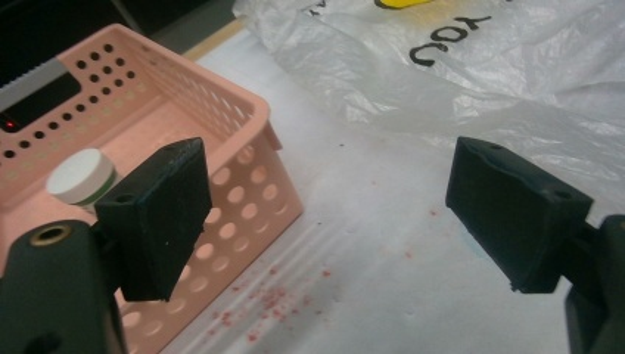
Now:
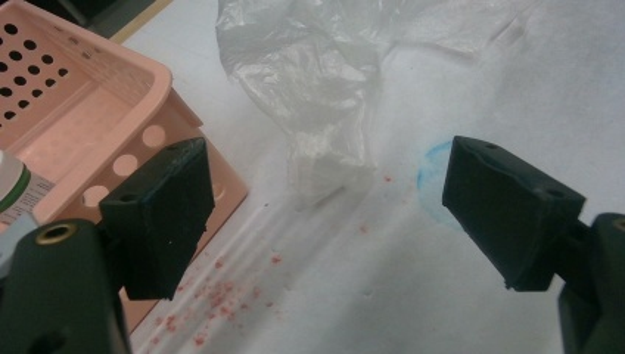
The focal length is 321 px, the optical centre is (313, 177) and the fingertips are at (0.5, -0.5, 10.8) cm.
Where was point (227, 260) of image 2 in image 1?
[281, 268]
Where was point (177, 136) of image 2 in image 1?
[261, 158]
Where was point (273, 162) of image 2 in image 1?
[327, 186]
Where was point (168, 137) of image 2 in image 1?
[254, 160]
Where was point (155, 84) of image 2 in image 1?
[255, 115]
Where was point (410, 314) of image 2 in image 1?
[449, 336]
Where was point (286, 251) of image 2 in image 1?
[336, 266]
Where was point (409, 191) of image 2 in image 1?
[453, 223]
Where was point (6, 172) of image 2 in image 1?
[99, 172]
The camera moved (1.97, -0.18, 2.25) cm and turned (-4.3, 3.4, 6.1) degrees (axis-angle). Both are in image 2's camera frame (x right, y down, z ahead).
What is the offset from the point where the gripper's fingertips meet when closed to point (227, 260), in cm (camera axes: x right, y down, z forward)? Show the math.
In image 1: (281, 268)
Lens distortion: small
Corrected for the turn = (281, 268) rotated by (4.3, -3.4, -6.1) degrees = (271, 247)
Shift in x = 271 - 227 = 44 px
Pixels from centre = 271 - 313 = -42 px
Depth = (focal length × move right - pixels from centre × move ahead) / shift = (321 × 1.97 - (-42) × 2.25) / 44 = (632.37 - (-94.5)) / 44 = 726.87 / 44 = 16.5 cm
Right of the camera = (x - centre x) × depth / focal length = (227 - 313) × 16.5 / 321 = -4.4 cm
Down from the camera = (y - centre y) × depth / focal length = (260 - 177) × 16.5 / 321 = 4.3 cm
Offset = (right, down, depth) - fingertips = (-4.4, 4.3, 16.5) - (0.5, -0.5, 10.8) = (-4.9, 4.8, 5.7) cm
Would the fingertips close on that exact spot? no
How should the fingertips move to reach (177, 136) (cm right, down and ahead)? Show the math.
In image 1: (261, 158)
Lens distortion: small
Corrected for the turn = (261, 158) rotated by (4.3, -3.4, -6.1) degrees = (238, 140)
Shift in x = 238 - 177 = 61 px
Pixels from centre = 238 - 313 = -75 px
Depth = (focal length × move right - pixels from centre × move ahead) / shift = (321 × 1.97 - (-75) × 2.25) / 61 = (632.37 - (-168.75)) / 61 = 801.12 / 61 = 13.1 cm
Right of the camera = (x - centre x) × depth / focal length = (177 - 313) × 13.1 / 321 = -5.6 cm
Down from the camera = (y - centre y) × depth / focal length = (136 - 177) × 13.1 / 321 = -1.7 cm
Offset = (right, down, depth) - fingertips = (-5.6, -1.7, 13.1) - (0.5, -0.5, 10.8) = (-6.1, -1.2, 2.3) cm
Would the fingertips close on that exact spot? no
